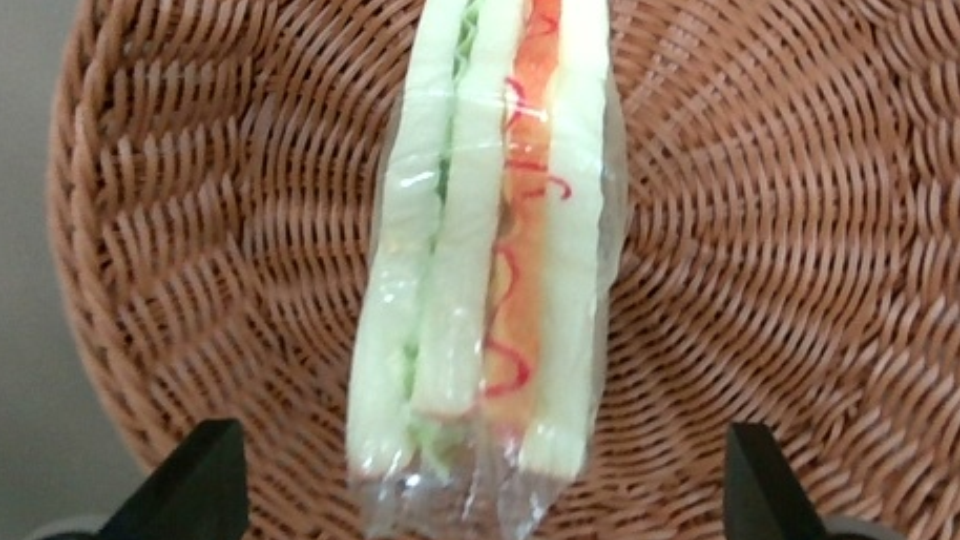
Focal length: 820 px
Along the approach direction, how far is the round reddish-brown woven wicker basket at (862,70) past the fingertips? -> The round reddish-brown woven wicker basket at (862,70): 10.0 cm.
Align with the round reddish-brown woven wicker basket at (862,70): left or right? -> Should be right.
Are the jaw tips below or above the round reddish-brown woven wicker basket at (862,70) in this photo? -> In the photo, the jaw tips are below the round reddish-brown woven wicker basket at (862,70).
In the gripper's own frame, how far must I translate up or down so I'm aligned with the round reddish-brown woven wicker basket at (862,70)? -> The up/down offset of the round reddish-brown woven wicker basket at (862,70) from the tool axis, in the tool frame, is 6.9 cm up.
